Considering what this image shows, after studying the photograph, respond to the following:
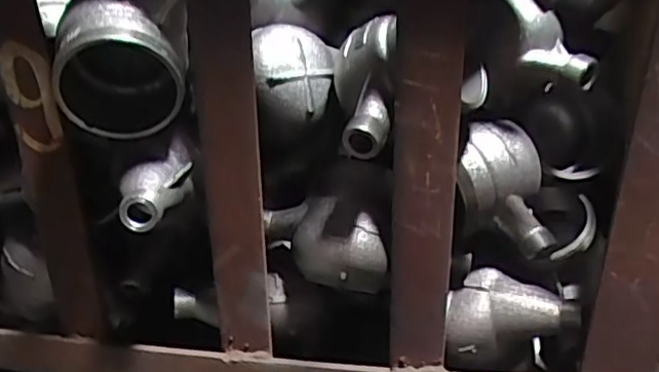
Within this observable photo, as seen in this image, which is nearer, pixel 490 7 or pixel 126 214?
pixel 126 214

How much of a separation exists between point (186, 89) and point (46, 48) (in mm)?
95

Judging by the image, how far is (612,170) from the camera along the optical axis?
0.510 meters

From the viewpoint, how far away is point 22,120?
0.448 m

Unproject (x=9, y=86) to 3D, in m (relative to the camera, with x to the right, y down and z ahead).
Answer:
(-0.214, -0.066, 0.437)

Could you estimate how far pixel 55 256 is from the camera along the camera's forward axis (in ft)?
1.658

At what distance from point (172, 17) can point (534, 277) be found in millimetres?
317

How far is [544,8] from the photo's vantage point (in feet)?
1.407

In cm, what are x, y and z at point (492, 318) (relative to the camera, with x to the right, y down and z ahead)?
(11.7, 9.4, 46.7)

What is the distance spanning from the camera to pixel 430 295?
45.5 cm

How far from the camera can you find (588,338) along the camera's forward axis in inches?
17.49

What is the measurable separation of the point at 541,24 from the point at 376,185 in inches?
6.35

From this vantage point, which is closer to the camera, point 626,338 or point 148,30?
point 148,30

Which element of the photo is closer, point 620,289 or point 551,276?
point 620,289

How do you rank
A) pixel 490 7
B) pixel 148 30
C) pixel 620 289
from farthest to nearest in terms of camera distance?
pixel 490 7, pixel 620 289, pixel 148 30

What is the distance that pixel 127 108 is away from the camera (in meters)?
0.423

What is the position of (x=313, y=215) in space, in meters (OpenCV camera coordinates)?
(-0.011, 0.020, 0.456)

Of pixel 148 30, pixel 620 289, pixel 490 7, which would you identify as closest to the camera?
pixel 148 30

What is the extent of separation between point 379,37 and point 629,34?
0.229m

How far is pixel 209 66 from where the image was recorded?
410 mm

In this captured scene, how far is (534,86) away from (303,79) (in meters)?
0.179

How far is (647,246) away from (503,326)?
4.53 inches

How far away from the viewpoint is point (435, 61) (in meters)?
0.382
